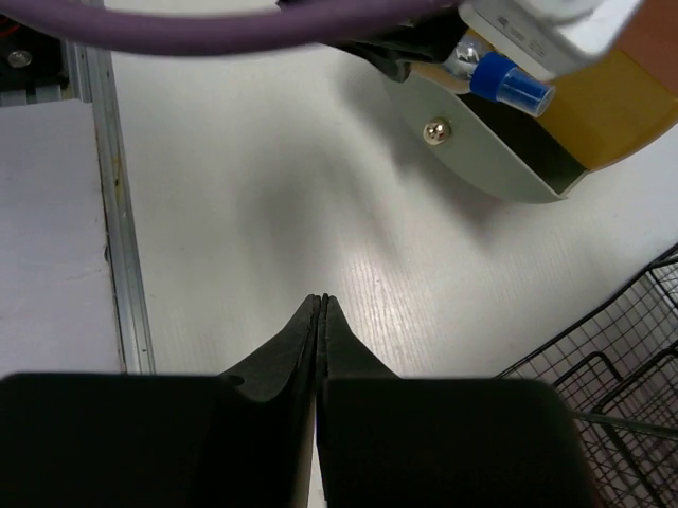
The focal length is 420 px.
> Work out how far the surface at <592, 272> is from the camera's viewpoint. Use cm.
Estimated at 39.6 centimeters.
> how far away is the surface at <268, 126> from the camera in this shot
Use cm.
Maybe 40.3 centimeters.
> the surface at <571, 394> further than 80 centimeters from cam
No.
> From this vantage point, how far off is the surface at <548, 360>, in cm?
Roughly 36.4 centimeters from the viewpoint.
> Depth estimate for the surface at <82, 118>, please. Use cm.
Approximately 38.2 centimeters.
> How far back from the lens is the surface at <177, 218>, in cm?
Somewhere near 36.8 centimeters.
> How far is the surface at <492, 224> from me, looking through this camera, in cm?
39.8 centimeters or so.
